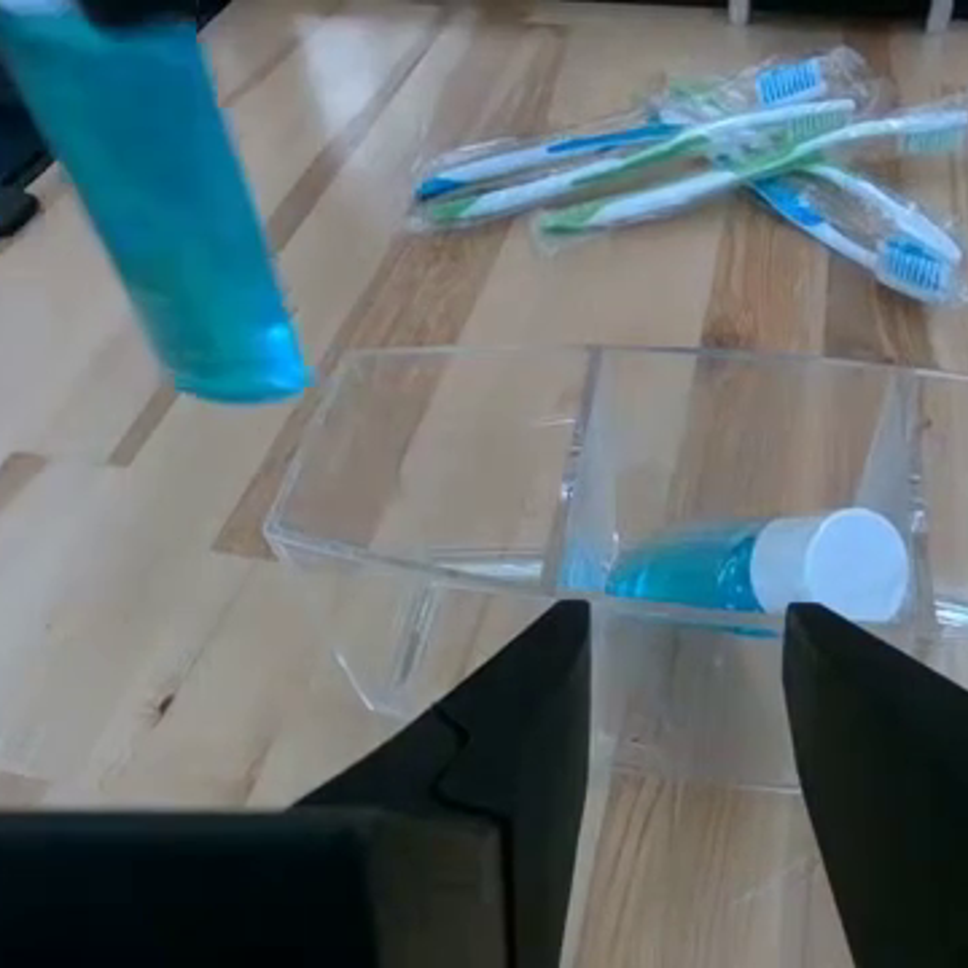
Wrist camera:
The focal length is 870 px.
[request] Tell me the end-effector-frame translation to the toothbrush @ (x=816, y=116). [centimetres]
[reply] right by 7.7 cm, up by 7.2 cm, forward by 29.9 cm
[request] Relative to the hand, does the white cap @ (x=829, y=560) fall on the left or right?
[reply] right
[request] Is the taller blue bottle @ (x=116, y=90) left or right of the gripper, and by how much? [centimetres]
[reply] left by 8.0 cm
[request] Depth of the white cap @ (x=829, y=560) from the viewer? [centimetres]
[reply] 14.7 cm
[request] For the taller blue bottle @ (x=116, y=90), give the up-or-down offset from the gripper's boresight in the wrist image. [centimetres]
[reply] up by 6.5 cm
